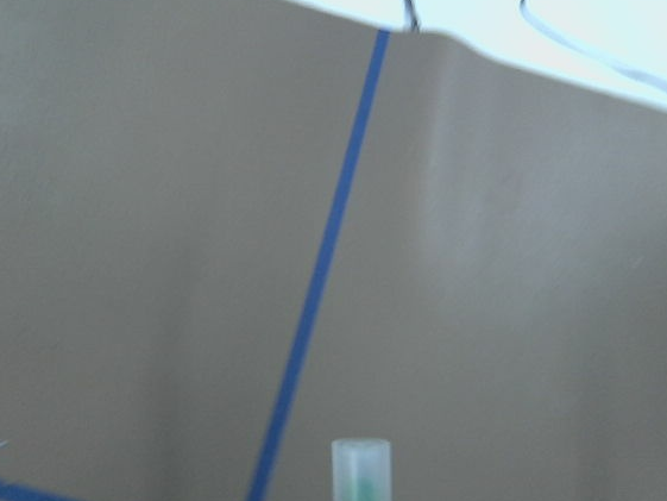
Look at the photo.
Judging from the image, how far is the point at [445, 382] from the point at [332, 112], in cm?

20.1

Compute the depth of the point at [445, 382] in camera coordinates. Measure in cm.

33.5

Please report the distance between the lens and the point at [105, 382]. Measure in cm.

31.1

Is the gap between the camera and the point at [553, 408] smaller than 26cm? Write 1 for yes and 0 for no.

0

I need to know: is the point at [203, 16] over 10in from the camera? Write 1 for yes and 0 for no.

1

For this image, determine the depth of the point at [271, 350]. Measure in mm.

329

